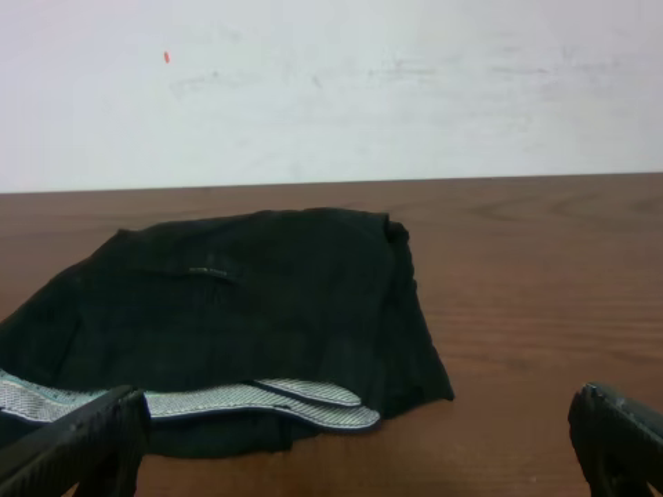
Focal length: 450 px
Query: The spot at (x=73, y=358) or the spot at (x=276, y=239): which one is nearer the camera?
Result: The spot at (x=73, y=358)
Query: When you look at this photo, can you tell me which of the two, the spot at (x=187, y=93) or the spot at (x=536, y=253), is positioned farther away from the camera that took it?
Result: The spot at (x=187, y=93)
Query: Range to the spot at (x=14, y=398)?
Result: 24.3 cm
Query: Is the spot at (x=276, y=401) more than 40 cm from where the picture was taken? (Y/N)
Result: N
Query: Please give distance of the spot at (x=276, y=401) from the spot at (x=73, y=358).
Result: 12.2 cm
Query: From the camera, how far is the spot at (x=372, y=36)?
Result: 51.6 cm
